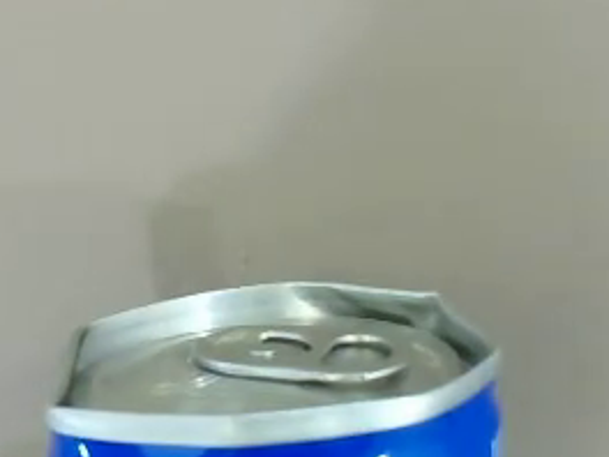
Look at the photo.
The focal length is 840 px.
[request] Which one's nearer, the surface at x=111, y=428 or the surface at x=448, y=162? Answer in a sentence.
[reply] The surface at x=111, y=428 sits closer.
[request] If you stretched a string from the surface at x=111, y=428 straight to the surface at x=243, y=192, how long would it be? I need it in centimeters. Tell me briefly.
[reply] 6.3 centimeters
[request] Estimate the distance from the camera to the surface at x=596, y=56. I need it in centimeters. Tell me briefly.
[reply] 12.7 centimeters, roughly.
